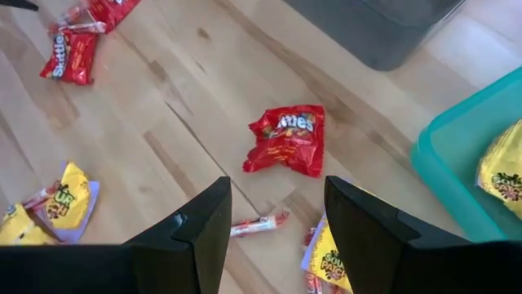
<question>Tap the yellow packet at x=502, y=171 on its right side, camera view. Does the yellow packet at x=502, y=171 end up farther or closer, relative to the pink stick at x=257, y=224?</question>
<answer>closer</answer>
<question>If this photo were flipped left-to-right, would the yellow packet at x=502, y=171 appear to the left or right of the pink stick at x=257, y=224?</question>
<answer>left</answer>
